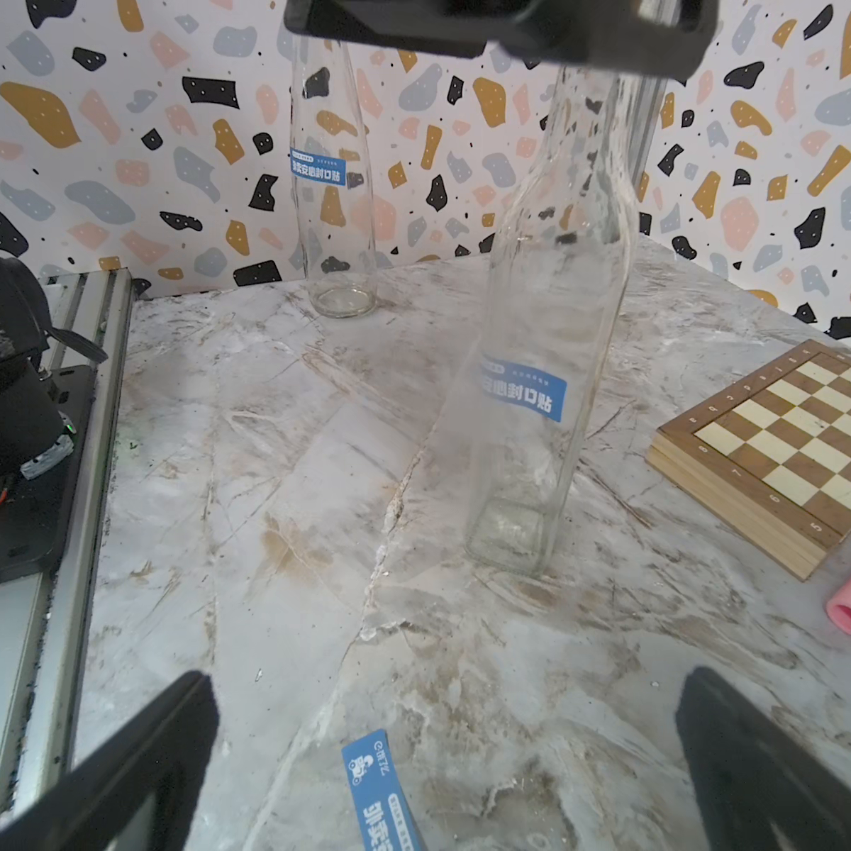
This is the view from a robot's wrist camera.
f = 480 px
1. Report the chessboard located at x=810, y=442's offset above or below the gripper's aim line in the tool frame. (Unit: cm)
8 centimeters down
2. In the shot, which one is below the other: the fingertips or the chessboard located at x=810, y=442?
The fingertips
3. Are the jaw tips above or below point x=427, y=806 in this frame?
Above
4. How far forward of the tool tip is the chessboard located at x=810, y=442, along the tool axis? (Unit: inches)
About 10 inches
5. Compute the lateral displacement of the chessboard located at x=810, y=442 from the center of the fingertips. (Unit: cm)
26 centimeters right
